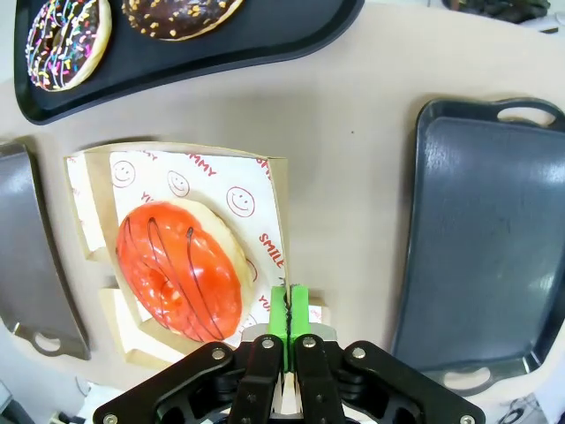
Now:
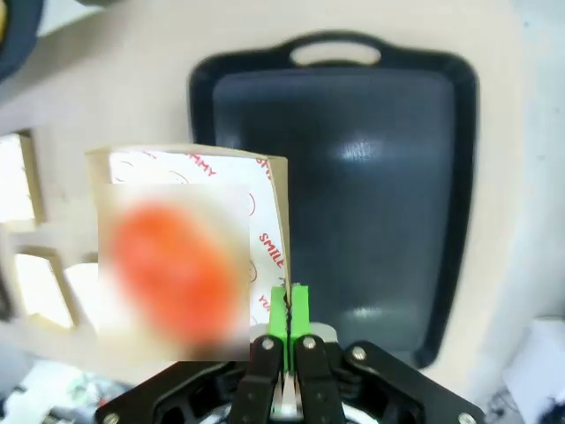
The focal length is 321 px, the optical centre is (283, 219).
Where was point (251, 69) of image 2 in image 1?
[465, 116]
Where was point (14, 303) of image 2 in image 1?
[95, 336]
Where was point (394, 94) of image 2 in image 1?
[555, 151]
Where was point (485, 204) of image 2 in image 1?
out of view
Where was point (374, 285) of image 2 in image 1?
[516, 305]
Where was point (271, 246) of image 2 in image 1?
moved
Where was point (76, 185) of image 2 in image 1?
hidden
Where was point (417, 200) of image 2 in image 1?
[556, 236]
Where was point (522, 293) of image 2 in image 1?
out of view
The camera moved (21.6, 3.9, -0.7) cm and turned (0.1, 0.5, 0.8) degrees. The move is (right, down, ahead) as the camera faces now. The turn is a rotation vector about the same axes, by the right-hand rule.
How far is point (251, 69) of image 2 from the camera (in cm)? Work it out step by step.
In image 1: (465, 116)
Lens distortion: too large to triangulate
Depth ≈ 29.2 cm
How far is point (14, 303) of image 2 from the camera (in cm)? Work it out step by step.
In image 1: (95, 336)
Lens distortion: too large to triangulate
Depth ≈ 46.9 cm
